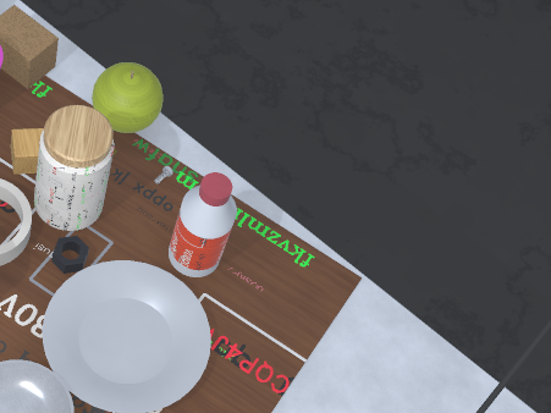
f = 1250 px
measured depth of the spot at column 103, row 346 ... 1.20 m
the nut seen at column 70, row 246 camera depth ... 1.24 m
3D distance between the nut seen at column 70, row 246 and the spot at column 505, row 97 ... 1.37 m
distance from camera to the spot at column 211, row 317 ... 1.25 m
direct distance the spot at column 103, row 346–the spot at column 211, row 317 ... 0.12 m
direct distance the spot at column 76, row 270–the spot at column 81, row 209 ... 0.06 m
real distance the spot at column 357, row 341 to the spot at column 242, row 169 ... 0.96 m
